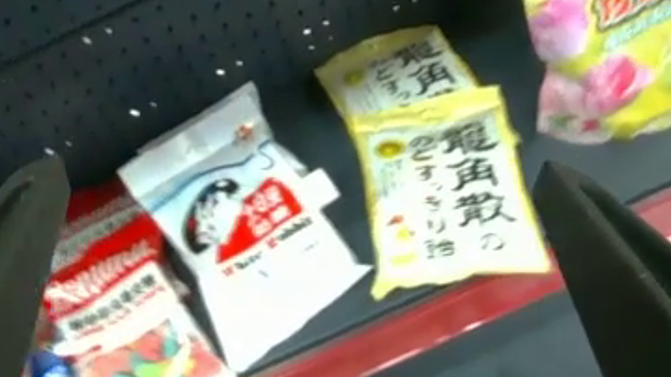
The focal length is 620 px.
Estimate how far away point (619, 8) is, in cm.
44.0
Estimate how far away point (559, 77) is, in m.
0.483
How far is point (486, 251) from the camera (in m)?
0.464
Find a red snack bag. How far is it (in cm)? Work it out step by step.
Location: (150, 366)
Endpoints: (70, 357), (180, 301)
Apparent span = √((180 - 70)² + (357 - 301)²) = 123 px
Physical span ≈ 10.4 cm
Distance from the camera = focal length × physical span / apparent span = 620 × 10.4 / 123 = 52.4 cm
